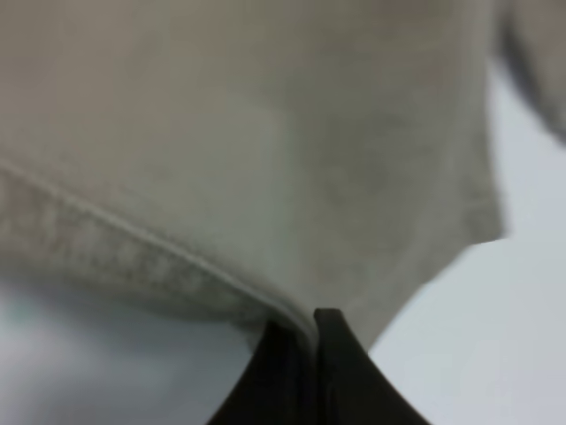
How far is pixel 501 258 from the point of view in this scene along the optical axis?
258mm

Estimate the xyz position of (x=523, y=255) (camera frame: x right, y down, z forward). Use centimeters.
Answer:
(12.0, 2.0, 26.7)

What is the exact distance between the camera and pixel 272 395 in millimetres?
84

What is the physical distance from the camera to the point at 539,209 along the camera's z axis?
0.264 metres

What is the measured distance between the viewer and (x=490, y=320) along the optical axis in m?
0.258

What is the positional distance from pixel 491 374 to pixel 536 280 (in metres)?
0.053

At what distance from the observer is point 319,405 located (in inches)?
3.91

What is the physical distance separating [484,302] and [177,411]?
0.157m

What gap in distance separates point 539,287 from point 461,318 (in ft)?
0.171

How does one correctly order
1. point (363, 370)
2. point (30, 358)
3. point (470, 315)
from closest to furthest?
point (363, 370)
point (30, 358)
point (470, 315)

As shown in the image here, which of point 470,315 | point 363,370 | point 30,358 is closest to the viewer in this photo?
point 363,370

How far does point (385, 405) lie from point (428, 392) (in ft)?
0.587

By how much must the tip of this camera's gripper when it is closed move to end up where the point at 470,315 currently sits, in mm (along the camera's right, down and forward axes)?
(86, 17, 135)

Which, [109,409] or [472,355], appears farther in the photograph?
[472,355]

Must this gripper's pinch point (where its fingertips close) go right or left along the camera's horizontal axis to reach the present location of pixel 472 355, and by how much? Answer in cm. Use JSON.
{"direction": "right", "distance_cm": 8.7}

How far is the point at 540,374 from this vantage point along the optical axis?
0.966 feet

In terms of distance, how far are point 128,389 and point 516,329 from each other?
194 millimetres

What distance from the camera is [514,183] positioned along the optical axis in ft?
0.827

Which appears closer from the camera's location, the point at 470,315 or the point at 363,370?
the point at 363,370

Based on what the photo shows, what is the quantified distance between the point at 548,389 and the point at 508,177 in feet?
0.444

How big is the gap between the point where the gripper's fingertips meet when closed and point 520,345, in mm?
198

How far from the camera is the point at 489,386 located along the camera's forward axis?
268mm

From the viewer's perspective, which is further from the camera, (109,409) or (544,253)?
(544,253)

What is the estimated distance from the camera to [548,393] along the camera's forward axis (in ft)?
1.000

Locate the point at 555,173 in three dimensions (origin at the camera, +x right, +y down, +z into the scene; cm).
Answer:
(13.6, -2.1, 26.7)

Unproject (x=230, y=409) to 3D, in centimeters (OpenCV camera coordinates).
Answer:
(-0.8, 2.9, 8.0)

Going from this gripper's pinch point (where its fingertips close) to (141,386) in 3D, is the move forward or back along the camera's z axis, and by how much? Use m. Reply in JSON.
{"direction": "forward", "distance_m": 0.050}
